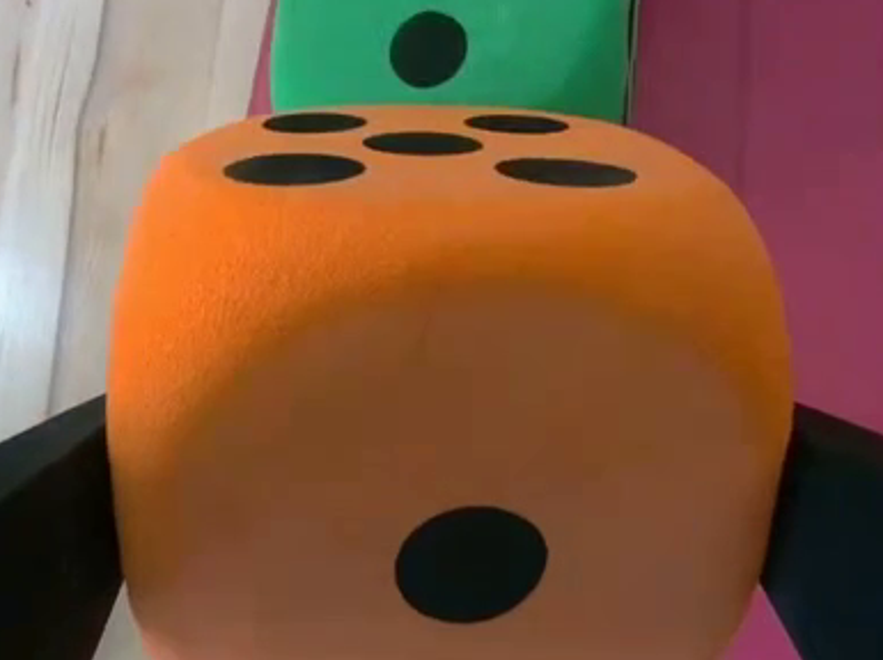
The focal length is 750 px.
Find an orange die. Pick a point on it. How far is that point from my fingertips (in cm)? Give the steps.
Where the fingertips would meet: at (437, 406), depth ≈ 11.0 cm
Orange die: at (450, 374), depth ≈ 7.1 cm
Forward = object depth - fingertip depth = 7.1 - 11.0 = -3.9 cm
Right of the fingertips ≈ -0.2 cm
Down from the fingertips ≈ -1.0 cm
Total distance = sqrt(forward^2 + right^2 + down^2) = sqrt((-3.9)^2 + (-0.2)^2 + (-1.0)^2) = 4.0 cm
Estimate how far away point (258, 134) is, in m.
0.101
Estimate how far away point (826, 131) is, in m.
0.200
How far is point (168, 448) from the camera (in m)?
0.073
